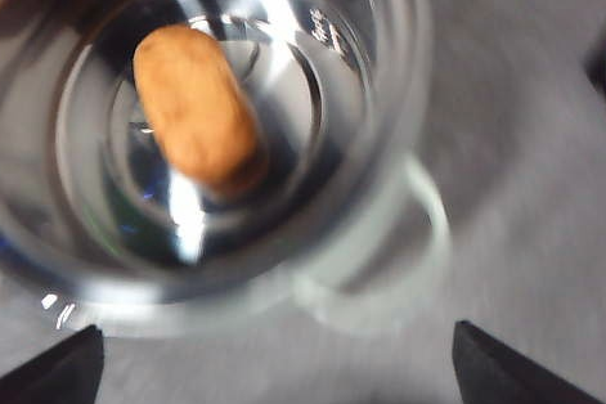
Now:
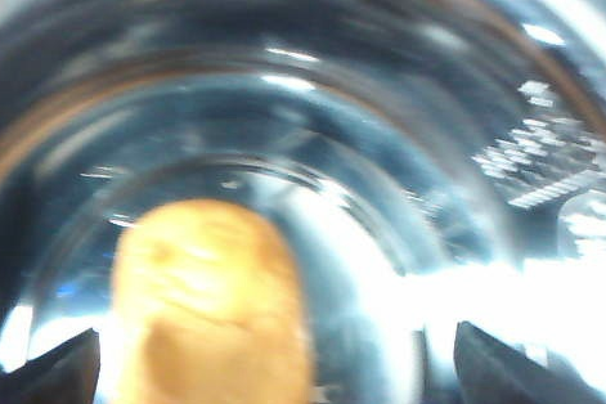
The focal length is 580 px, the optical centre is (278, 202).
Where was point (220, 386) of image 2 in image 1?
[189, 81]
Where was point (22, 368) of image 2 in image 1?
on the gripper
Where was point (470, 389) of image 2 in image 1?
on the gripper
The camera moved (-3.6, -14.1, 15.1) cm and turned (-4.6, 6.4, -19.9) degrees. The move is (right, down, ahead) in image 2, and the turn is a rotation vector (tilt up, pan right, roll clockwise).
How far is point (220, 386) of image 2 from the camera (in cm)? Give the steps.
Same point in image 1: (189, 81)
Lens distortion: small
With the camera's turn undone = (189, 81) rotated by (4.6, -6.4, 19.9) degrees = (177, -6)
Shift in y = -6 - 386 = -392 px
Pixels from centre = -6 - 202 = -208 px
Depth = (focal length * move down - pixels from centre * move ahead) / shift = (580 * (-14.1) - (-208) * 15.1) / (-392) = (-8178 - (-3140.8)) / (-392) = -5037.2 / (-392) = 12.8 cm
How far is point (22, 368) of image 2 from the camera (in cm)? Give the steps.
Same point in image 1: it moves with the camera, so can't triangulate
Estimated depth: about 10.3 cm
